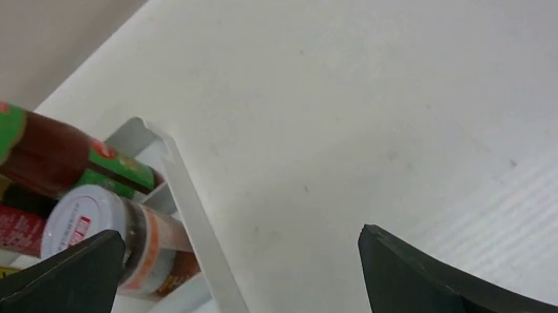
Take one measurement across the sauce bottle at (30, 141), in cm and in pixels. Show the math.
Actual span ≈ 4.4 cm
Edge pixels: (15, 181), (41, 115)
Span in pixels = √((41 − 15)² + (181 − 115)²) = 71 px
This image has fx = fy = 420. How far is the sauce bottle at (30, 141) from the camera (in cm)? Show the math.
Depth = focal length × actual span ÷ span in pixels = 420 × 4.4 ÷ 71 = 26.0 cm
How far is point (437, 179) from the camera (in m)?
0.25
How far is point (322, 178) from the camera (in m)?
0.28
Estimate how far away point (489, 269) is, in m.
0.22
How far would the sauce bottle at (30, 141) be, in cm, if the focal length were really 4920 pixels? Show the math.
Depth = focal length × actual span ÷ span in pixels = 4920 × 4.4 ÷ 71 = 304.9 cm
